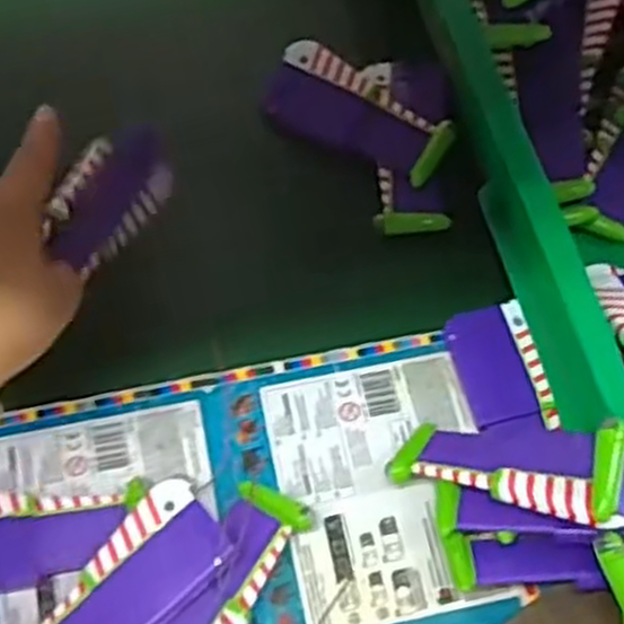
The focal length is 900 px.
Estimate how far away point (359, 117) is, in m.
0.54
